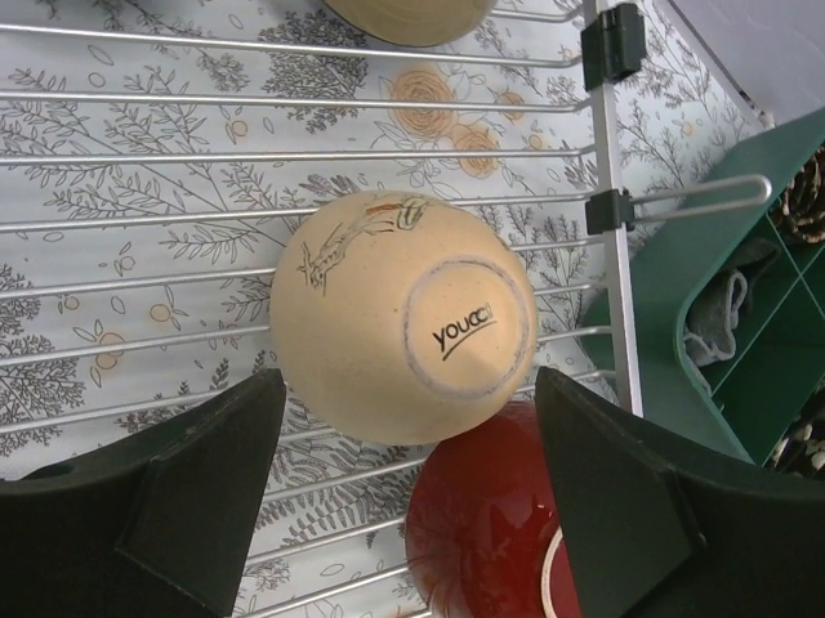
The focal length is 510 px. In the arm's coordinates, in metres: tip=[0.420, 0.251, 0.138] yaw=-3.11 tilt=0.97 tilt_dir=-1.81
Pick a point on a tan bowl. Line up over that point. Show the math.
Tan bowl: at (405, 305)
Spot straight below the gripper: (390, 375)
Offset right in the image: about 0.004 m
Offset up in the image: about 0.023 m
Image right, in the arm's axes = (cos(yaw), sin(yaw)) = (cos(-3.11), sin(-3.11)) = (-1.000, -0.032)
Image up, in the arm's axes = (-sin(yaw), cos(yaw)) = (0.032, -1.000)
Move = offset right * image right + offset up * image up = 0.004 * (-1.000, -0.032) + 0.023 * (0.032, -1.000) = (-0.003, -0.023) m
Target = tip + move = (0.420, 0.251) + (-0.003, -0.023) = (0.417, 0.228) m
Distance to move = sqrt((-0.003)^2 + (-0.023)^2) = 0.023 m
Lined up already (within 0.02 m)? 0.023 >= 0.02, so no
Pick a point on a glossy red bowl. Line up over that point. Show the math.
Glossy red bowl: at (485, 543)
Spot straight below the gripper: (390, 375)
Offset right in the image: about 0.044 m
Offset up in the image: about -0.066 m
Image right, in the arm's axes = (cos(yaw), sin(yaw)) = (cos(-3.11), sin(-3.11)) = (-1.000, -0.032)
Image up, in the arm's axes = (-sin(yaw), cos(yaw)) = (0.032, -1.000)
Move = offset right * image right + offset up * image up = 0.044 * (-1.000, -0.032) + (-0.066) * (0.032, -1.000) = (-0.046, 0.065) m
Target = tip + move = (0.420, 0.251) + (-0.046, 0.065) = (0.374, 0.316) m
Distance to move = sqrt((-0.046)^2 + 0.065^2) = 0.080 m
Lined up already (within 0.02 m)? 0.080 >= 0.02, so no
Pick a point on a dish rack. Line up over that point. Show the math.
Dish rack: at (609, 206)
Spot straight below the gripper: (390, 375)
Offset right in the image: about 0.122 m
Offset up in the image: about 0.076 m
Image right, in the arm's axes = (cos(yaw), sin(yaw)) = (cos(-3.11), sin(-3.11)) = (-1.000, -0.032)
Image up, in the arm's axes = (-sin(yaw), cos(yaw)) = (0.032, -1.000)
Move = offset right * image right + offset up * image up = 0.122 * (-1.000, -0.032) + 0.076 * (0.032, -1.000) = (-0.120, -0.080) m
Target = tip + move = (0.420, 0.251) + (-0.120, -0.080) = (0.300, 0.171) m
Distance to move = sqrt((-0.120)^2 + (-0.080)^2) = 0.144 m
Lined up already (within 0.02 m)? 0.144 >= 0.02, so no
